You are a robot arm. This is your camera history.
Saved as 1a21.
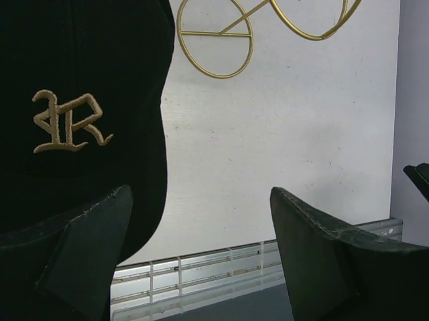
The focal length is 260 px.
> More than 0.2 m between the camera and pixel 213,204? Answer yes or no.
Yes
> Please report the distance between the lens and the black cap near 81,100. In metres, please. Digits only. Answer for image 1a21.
0.143
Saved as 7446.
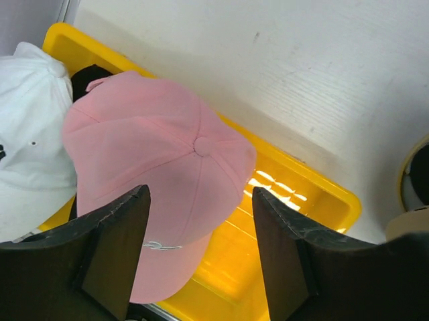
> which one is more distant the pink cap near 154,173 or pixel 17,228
pixel 17,228
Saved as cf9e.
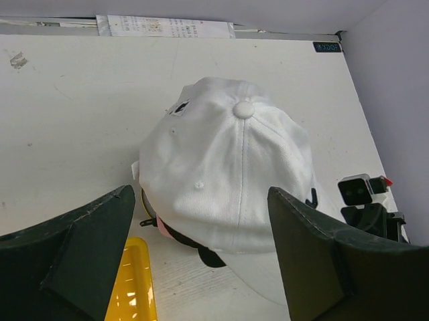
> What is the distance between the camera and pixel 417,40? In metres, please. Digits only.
0.676
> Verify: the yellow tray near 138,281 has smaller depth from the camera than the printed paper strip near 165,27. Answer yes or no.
Yes
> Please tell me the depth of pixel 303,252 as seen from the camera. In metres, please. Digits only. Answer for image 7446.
0.069
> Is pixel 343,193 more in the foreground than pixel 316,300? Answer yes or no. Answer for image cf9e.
No
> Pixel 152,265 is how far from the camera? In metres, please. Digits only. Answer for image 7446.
0.294
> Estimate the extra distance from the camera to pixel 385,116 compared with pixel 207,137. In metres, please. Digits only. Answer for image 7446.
0.085
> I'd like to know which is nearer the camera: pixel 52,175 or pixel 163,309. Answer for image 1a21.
pixel 52,175
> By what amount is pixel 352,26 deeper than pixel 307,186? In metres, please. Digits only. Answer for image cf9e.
0.590
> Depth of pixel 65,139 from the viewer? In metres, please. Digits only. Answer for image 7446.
0.242
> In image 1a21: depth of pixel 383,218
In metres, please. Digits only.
0.717
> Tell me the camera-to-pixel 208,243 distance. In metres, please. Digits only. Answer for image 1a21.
0.447
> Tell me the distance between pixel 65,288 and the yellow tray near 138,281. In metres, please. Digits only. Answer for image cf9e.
0.375
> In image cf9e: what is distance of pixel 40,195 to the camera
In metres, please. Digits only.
0.421
